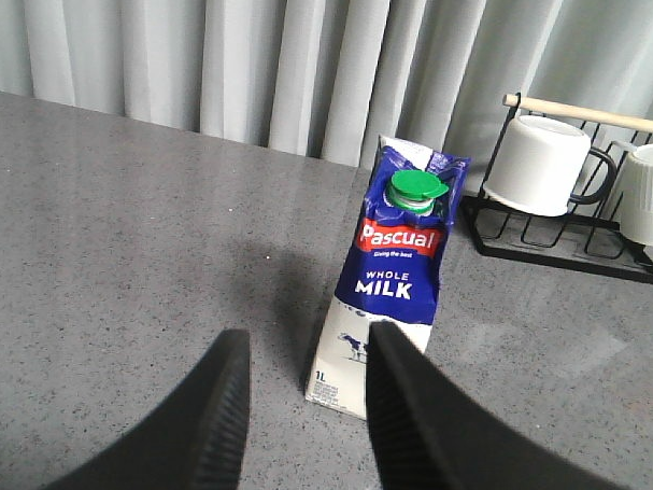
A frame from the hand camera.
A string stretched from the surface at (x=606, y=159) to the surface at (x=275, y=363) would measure 0.41 meters.
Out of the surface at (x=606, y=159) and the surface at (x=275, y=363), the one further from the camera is the surface at (x=606, y=159).
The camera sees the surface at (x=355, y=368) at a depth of 0.38 meters.
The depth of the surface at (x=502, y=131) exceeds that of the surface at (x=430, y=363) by 0.52 meters.
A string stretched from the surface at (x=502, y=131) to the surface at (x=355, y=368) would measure 0.37 meters.
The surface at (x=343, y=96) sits 0.73 meters from the camera.
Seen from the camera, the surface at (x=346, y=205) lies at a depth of 0.69 meters.
